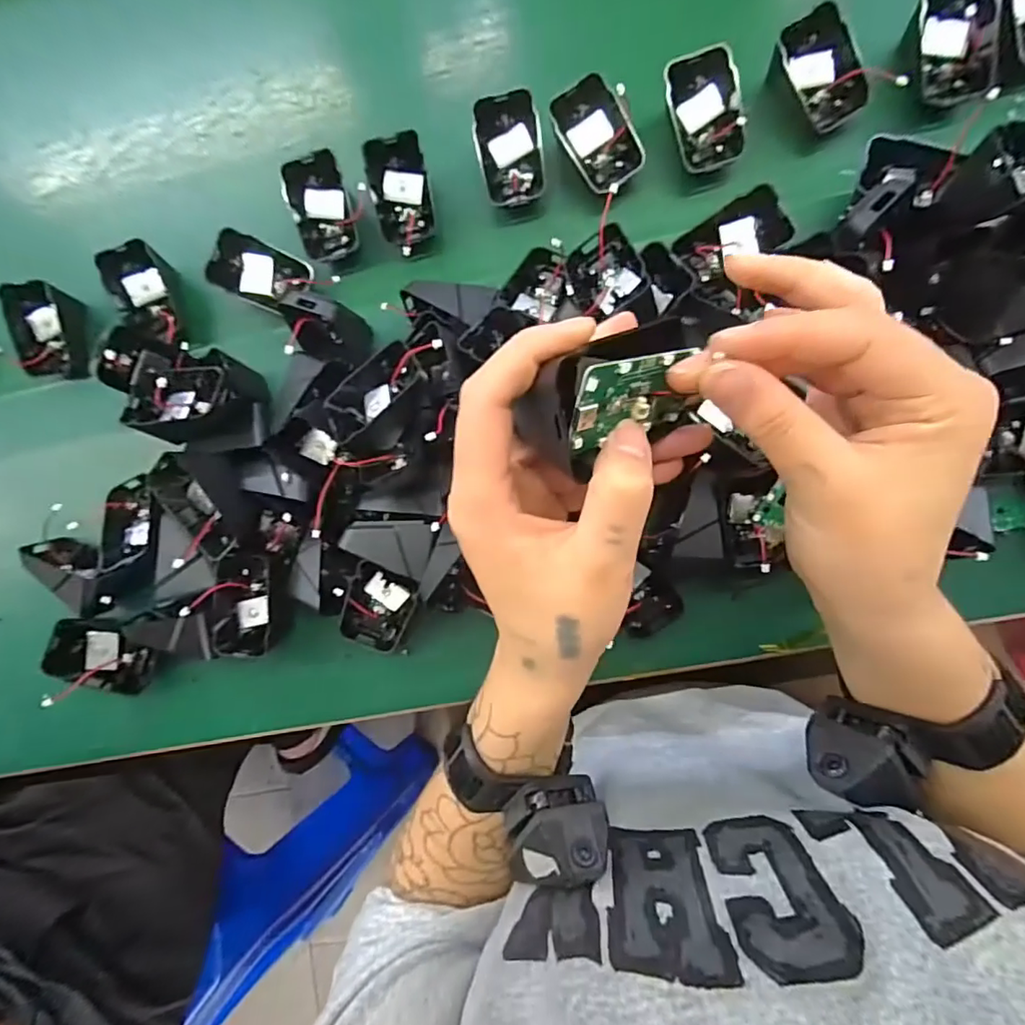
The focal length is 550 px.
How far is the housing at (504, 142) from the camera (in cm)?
38.9
